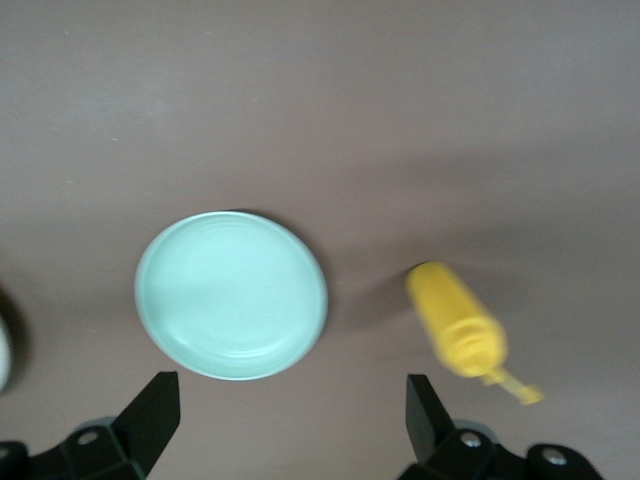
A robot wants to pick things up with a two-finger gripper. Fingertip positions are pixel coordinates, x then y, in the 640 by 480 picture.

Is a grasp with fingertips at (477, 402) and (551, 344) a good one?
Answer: No

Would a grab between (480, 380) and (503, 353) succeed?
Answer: Yes

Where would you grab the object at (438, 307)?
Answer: [[445, 366], [492, 302]]

